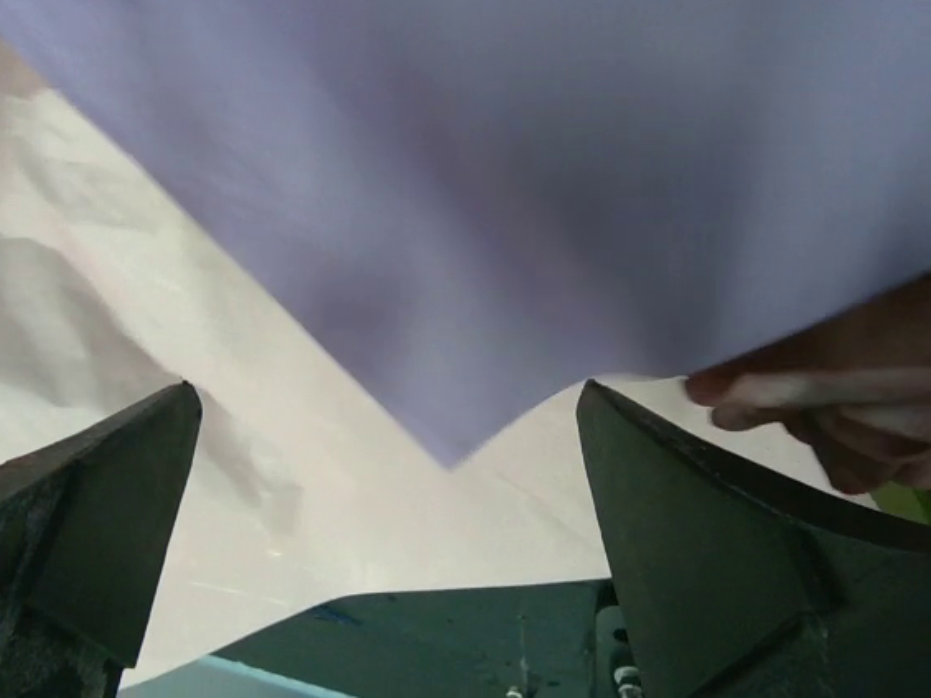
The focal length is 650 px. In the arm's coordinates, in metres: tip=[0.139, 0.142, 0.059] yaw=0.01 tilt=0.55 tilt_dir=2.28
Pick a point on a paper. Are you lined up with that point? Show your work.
Paper: at (50, 290)
Where the gripper would land: (452, 306)
Gap right in the picture ≈ -0.146 m
Gap up in the picture ≈ -0.015 m (as if seen from straight overhead; perspective puts the point's pixel above the landing spot)
Picture right, in the arm's axes = (cos(yaw), sin(yaw)) = (cos(0.01), sin(0.01)) = (1.000, 0.010)
Picture up, in the arm's axes = (-sin(yaw), cos(yaw)) = (-0.010, 1.000)
Move = gap right × picture right + gap up × picture up = -0.146 × (1.000, 0.010) + (-0.015) × (-0.010, 1.000) = (-0.146, -0.016) m
Target = tip + move = (0.139, 0.142) + (-0.146, -0.016) = (-0.007, 0.126) m
Distance to move = √((-0.146)² + (-0.016)²) = 0.147 m
Lined up (within 0.02 m)? 0.147 ≥ 0.02, so no
